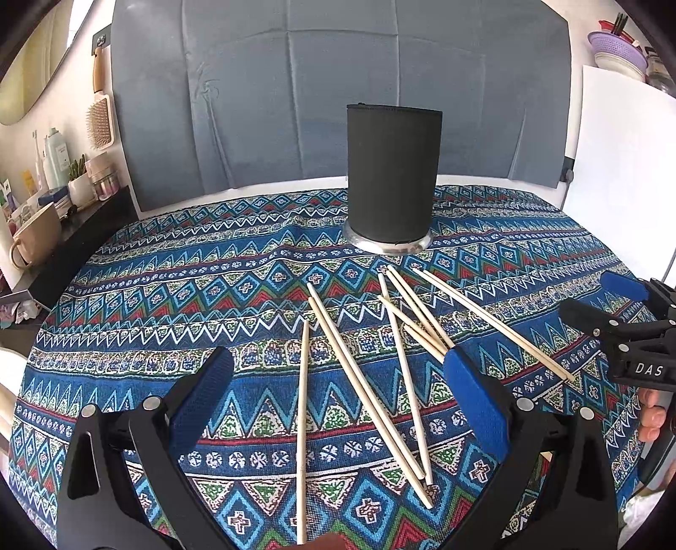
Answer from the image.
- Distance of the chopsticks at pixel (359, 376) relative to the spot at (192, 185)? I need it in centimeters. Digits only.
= 50.5
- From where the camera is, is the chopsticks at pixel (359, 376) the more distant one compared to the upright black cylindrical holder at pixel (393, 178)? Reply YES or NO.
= NO.
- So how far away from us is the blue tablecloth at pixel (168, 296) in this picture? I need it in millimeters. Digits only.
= 245
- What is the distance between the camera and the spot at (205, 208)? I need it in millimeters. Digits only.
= 417
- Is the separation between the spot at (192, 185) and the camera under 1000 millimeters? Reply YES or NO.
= YES.
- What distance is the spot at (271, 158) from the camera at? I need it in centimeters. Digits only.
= 46.6
